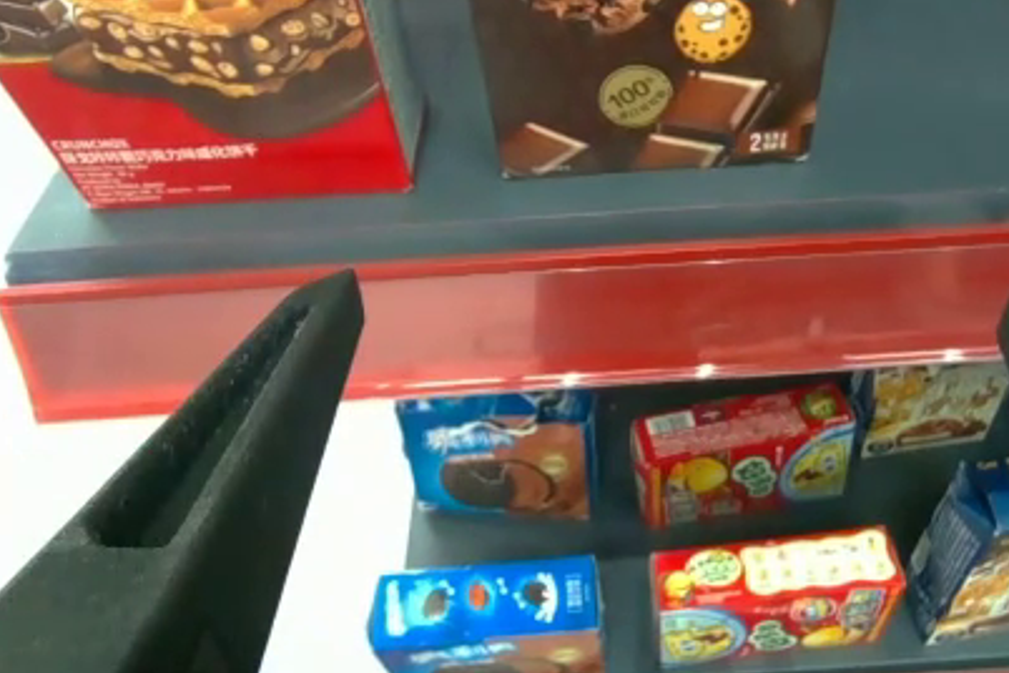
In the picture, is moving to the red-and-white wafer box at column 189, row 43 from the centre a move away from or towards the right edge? away from
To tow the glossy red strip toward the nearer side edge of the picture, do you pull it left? no
